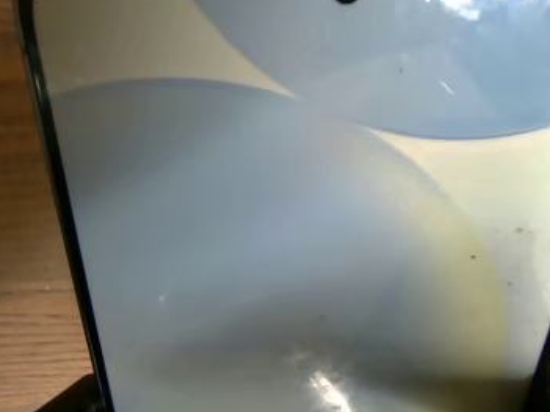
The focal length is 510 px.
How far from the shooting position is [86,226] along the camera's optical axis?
7.1 cm

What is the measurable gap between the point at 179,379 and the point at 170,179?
0.119 feet

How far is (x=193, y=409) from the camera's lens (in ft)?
0.286

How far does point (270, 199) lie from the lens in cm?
6.9

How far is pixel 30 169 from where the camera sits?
24.8 cm

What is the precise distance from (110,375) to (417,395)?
5.1 centimetres

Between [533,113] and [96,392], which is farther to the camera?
[96,392]

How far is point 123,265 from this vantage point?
7.4cm

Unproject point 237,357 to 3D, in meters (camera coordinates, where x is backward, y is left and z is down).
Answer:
(-0.082, 0.006, 0.025)

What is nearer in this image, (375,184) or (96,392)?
(375,184)

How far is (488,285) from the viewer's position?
0.241 ft

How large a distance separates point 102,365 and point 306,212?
0.043 meters

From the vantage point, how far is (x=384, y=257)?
72 millimetres

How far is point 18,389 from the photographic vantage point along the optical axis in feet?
0.897

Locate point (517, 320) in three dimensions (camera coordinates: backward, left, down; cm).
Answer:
(-7.6, -3.7, 1.8)

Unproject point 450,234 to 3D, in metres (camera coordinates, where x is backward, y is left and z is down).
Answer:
(-0.070, -0.024, 0.004)

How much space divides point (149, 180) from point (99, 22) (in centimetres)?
2.0

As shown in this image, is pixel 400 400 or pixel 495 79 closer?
pixel 495 79

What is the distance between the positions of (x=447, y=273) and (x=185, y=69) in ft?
0.149

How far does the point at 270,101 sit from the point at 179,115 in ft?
0.038

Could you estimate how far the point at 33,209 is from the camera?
0.830 ft
